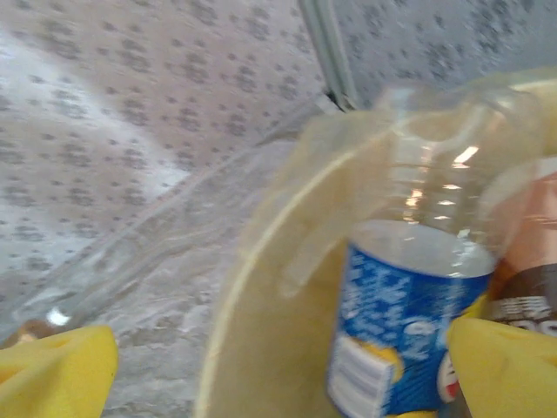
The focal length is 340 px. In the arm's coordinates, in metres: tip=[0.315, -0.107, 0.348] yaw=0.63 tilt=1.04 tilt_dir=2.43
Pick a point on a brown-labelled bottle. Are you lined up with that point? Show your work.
Brown-labelled bottle: pixel (533, 261)
Where the gripper would land if lowered vertically: (339, 366)
Error right in the image ≈ 0.080 m
Error up in the image ≈ 0.030 m
Image right, in the arm's axes = (cos(yaw), sin(yaw)) = (cos(0.63), sin(0.63)) = (0.808, 0.589)
Image up, in the arm's axes = (-sin(yaw), cos(yaw)) = (-0.589, 0.808)
Move = error right × image right + error up × image up = 0.080 × (0.808, 0.589) + 0.030 × (-0.589, 0.808) = (0.047, 0.071) m
New position = tip + move = (0.315, -0.107) + (0.047, 0.071) = (0.362, -0.036) m
Distance to move = √(0.047² + 0.071²) = 0.085 m
Lined up (within 0.02 m)? 0.085 ≥ 0.02, so no
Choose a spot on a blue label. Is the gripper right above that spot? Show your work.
Blue label: pixel (400, 340)
Where the gripper would land if lowered vertically: (339, 366)
Error right in the image ≈ 0.028 m
Error up in the image ≈ 0.006 m
Image right, in the arm's axes = (cos(yaw), sin(yaw)) = (cos(0.63), sin(0.63)) = (0.808, 0.589)
Image up, in the arm's axes = (-sin(yaw), cos(yaw)) = (-0.589, 0.808)
Move = error right × image right + error up × image up = 0.028 × (0.808, 0.589) + 0.006 × (-0.589, 0.808) = (0.019, 0.021) m
New position = tip + move = (0.315, -0.107) + (0.019, 0.021) = (0.334, -0.086) m
Distance to move = √(0.019² + 0.021²) = 0.028 m
Lined up (within 0.02 m)? 0.028 ≥ 0.02, so no
